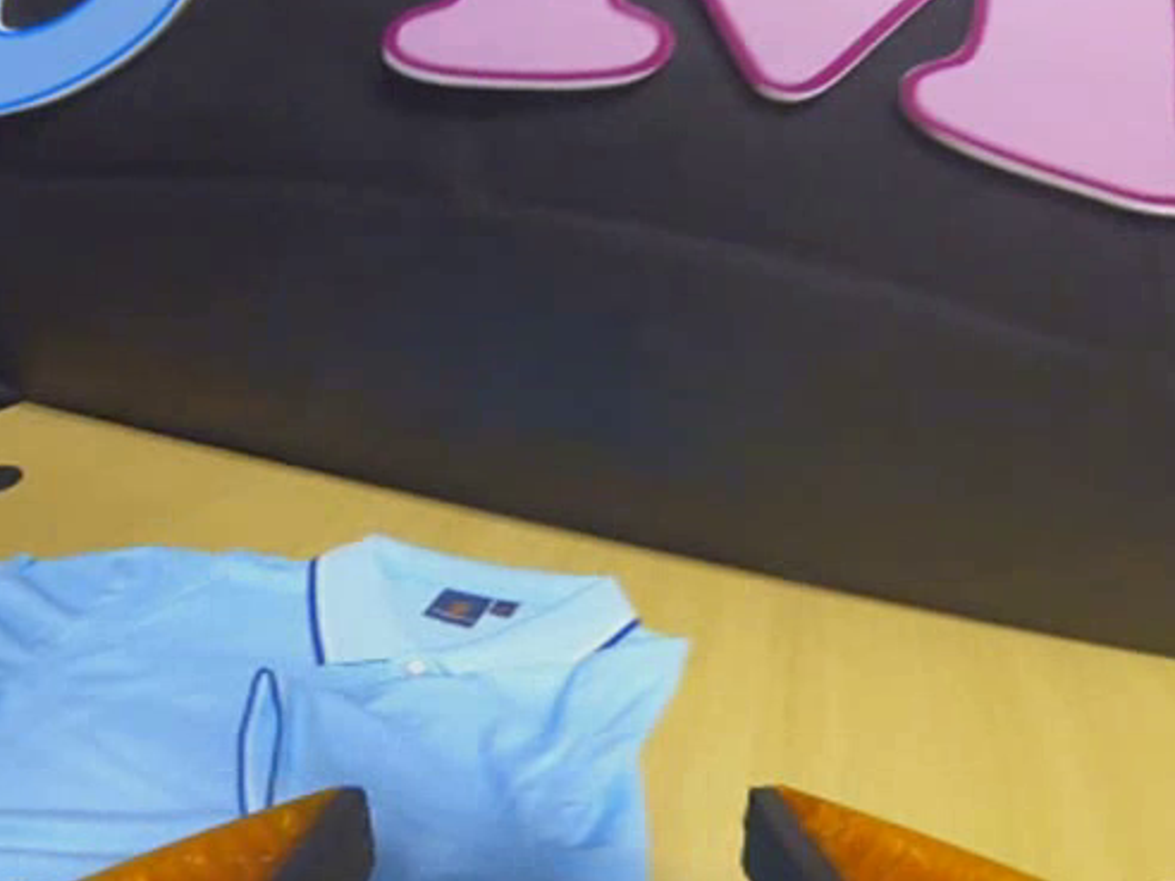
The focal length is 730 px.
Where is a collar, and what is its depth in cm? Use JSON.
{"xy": [378, 576], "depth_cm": 42.9}
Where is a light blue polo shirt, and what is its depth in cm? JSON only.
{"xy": [144, 691], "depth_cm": 30.7}
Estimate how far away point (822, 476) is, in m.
0.40
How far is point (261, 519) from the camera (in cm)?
46.8
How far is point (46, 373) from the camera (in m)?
0.51
